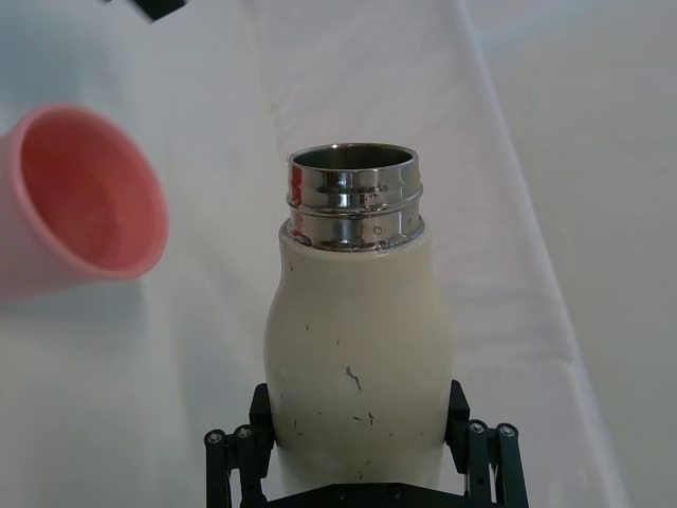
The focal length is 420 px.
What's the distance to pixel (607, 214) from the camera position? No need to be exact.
About 552mm.
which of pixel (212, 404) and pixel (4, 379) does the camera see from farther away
Pixel (212, 404) is more distant.
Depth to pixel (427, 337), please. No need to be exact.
Maybe 129mm.
